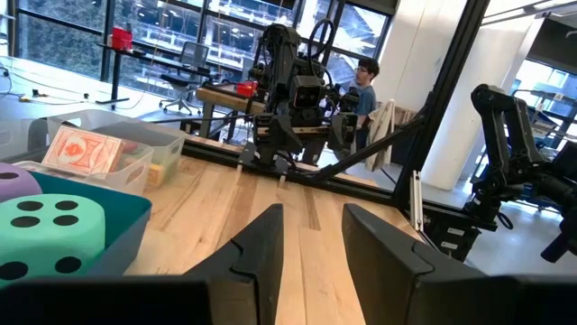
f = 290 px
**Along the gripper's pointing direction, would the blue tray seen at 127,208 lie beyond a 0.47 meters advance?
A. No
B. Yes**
A.

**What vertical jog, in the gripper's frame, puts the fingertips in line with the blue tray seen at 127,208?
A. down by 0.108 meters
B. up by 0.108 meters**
A.

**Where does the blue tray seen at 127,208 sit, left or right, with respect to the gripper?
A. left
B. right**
A.

